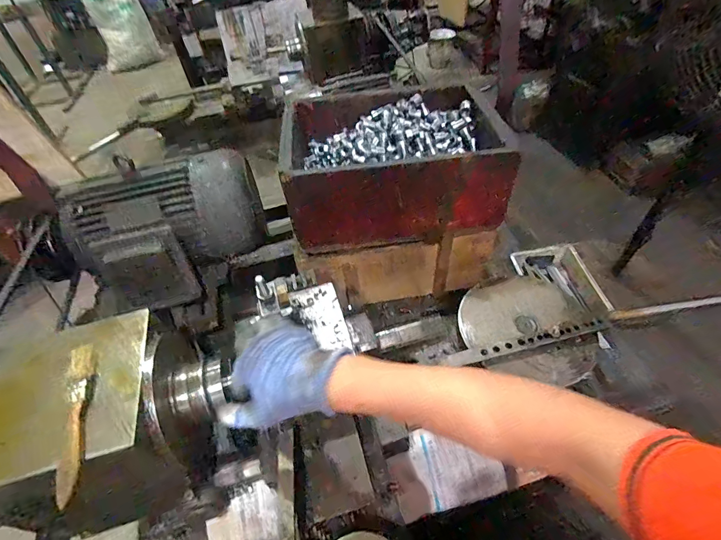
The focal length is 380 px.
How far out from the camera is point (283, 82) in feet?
4.156

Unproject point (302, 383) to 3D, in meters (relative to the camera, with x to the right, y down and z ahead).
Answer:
(-0.051, 0.101, 0.339)

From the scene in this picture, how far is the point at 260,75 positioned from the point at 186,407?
1.031m

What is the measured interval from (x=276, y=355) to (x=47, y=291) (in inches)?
20.25

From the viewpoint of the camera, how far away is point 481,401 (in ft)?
0.998

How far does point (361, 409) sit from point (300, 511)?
0.567 feet

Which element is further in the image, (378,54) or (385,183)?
(378,54)

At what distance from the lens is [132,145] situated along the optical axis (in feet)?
4.352

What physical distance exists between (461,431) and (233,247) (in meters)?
0.493

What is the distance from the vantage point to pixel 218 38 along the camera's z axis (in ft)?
7.867

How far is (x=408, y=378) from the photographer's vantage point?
0.336 m

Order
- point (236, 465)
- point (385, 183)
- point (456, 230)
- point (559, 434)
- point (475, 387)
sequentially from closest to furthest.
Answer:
1. point (559, 434)
2. point (475, 387)
3. point (236, 465)
4. point (385, 183)
5. point (456, 230)

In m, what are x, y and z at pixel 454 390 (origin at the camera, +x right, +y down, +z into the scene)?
(0.078, 0.100, 0.318)

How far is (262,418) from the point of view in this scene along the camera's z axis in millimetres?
356

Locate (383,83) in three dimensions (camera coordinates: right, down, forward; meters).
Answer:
(0.057, -0.459, 0.935)

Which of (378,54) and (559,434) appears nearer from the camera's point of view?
(559,434)

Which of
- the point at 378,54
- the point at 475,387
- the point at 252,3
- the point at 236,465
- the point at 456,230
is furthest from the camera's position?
the point at 252,3

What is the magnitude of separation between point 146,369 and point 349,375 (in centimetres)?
21.0

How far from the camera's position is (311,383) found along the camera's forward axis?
0.339 m

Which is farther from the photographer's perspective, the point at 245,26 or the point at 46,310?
the point at 245,26

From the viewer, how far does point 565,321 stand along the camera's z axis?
0.544 metres

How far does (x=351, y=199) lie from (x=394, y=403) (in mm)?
356

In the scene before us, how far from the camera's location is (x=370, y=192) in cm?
58.8
